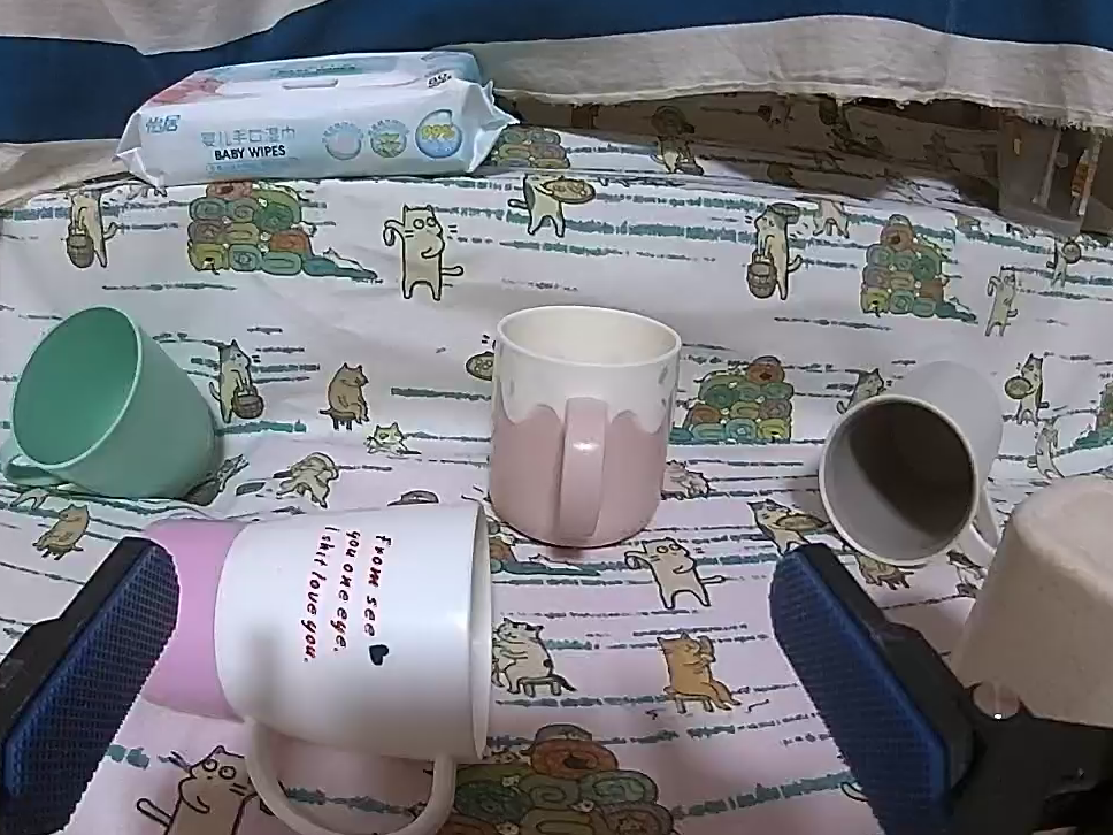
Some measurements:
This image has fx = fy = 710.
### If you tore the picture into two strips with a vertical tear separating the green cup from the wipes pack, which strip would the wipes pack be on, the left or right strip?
Right

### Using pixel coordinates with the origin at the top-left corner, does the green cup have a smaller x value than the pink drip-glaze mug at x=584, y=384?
Yes

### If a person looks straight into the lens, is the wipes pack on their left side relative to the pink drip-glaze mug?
No

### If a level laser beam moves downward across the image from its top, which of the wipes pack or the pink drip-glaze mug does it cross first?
The wipes pack

